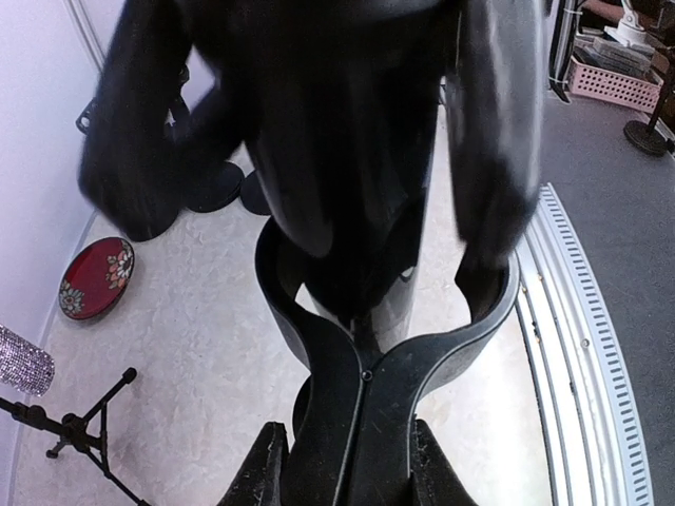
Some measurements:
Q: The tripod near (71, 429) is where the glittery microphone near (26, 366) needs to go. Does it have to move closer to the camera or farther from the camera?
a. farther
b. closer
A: a. farther
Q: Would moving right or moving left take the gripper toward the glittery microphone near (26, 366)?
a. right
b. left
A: b. left
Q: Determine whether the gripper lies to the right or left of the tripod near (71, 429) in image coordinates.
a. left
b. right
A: b. right
